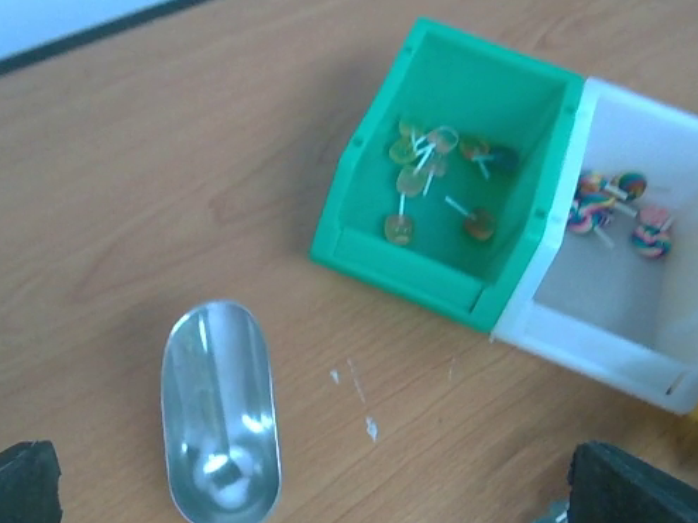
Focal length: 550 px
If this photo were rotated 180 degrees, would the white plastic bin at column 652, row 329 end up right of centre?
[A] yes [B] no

[B] no

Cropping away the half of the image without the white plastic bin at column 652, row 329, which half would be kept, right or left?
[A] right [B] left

[A] right

